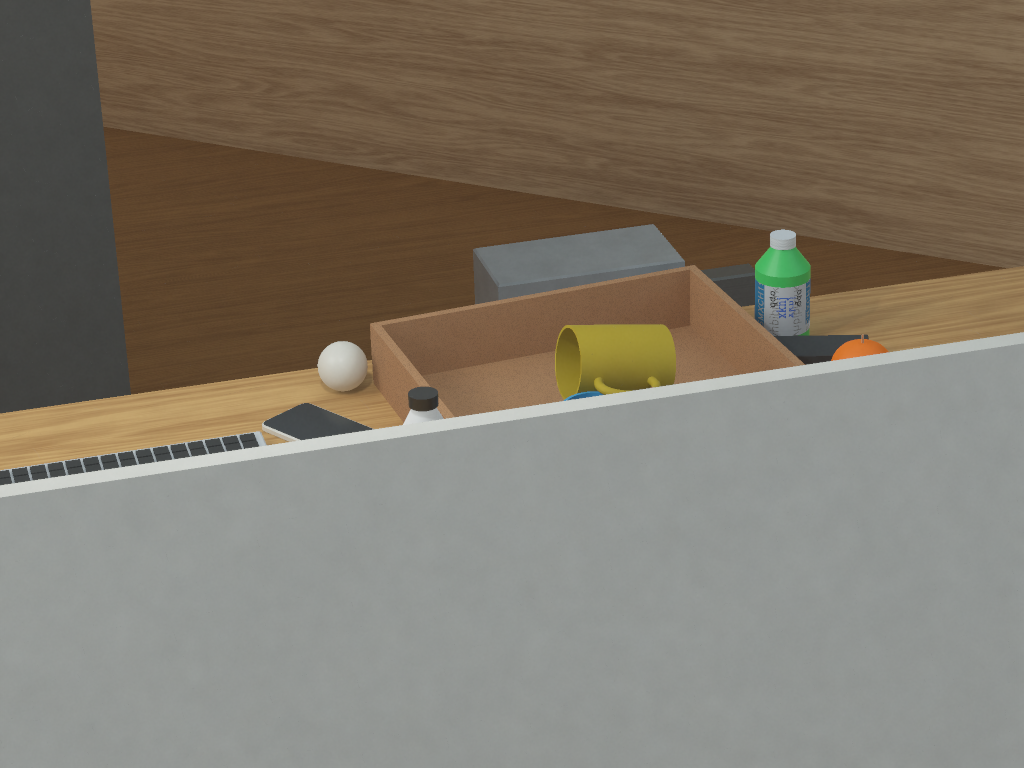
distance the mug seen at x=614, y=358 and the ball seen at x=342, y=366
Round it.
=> Estimated: 0.3 meters.
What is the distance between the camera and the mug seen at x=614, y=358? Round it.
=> The mug seen at x=614, y=358 sits about 2.9 meters away.
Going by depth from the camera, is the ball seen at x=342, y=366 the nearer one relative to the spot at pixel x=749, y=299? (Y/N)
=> Y.
